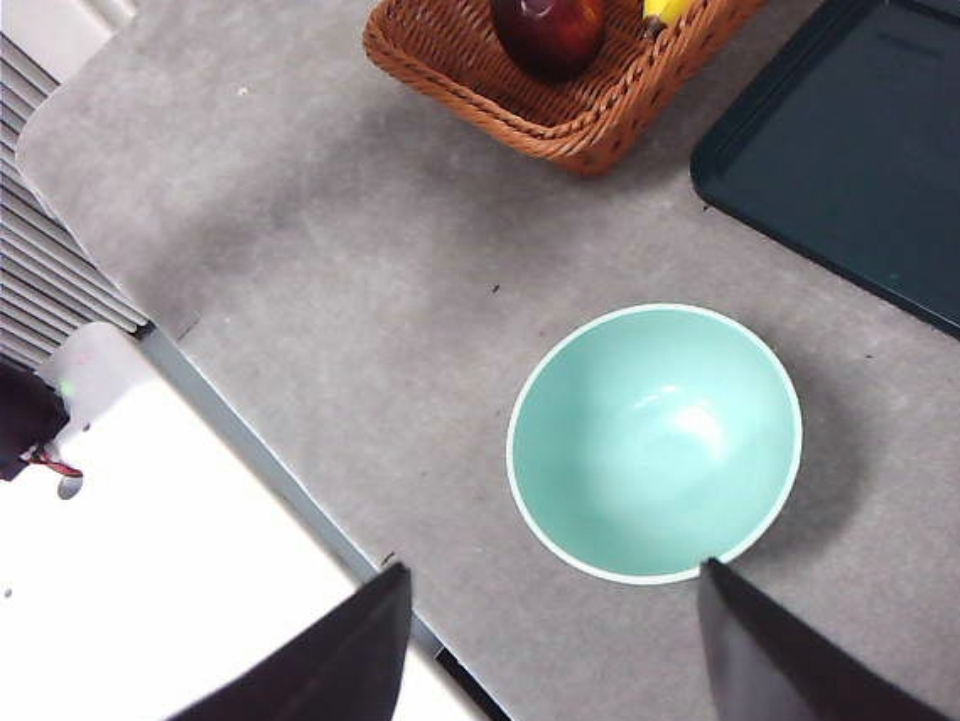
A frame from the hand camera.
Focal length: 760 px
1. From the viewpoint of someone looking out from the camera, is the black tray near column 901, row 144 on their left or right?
right
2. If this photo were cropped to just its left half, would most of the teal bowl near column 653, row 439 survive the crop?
no
